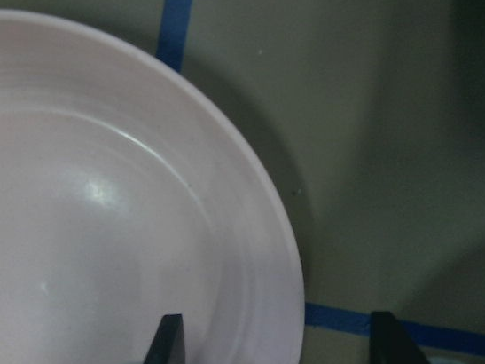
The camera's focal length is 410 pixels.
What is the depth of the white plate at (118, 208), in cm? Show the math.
Actual span ~ 12.6 cm
Opposite edges: (130, 45), (130, 360)
Span in the image = 360 - 45 = 315 px
Distance = focal length * actual span / span in the image = 410 * 12.6 / 315 = 16.4 cm
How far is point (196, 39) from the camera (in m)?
0.15
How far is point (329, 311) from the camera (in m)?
0.17
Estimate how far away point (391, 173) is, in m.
0.16
